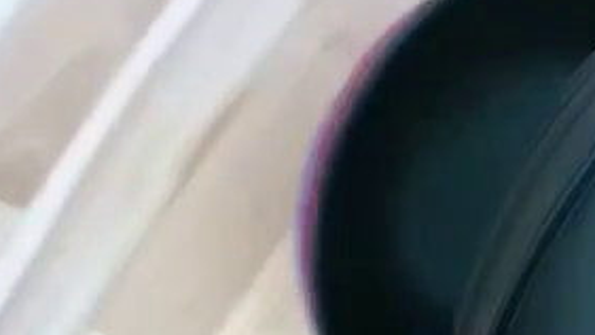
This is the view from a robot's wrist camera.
Operator: How far off is the surface at <208, 244> from whoever took this picture?
Robot: Its depth is about 0.298 metres.
Operator: From the surface at <157, 257>, how far is the surface at <208, 253>?
Robot: 0.021 metres or so.
Operator: Estimate depth: the surface at <168, 18>.
Robot: 0.301 metres.
Operator: I'd like the distance from the camera to the surface at <157, 257>.
Robot: It's 0.298 metres away.
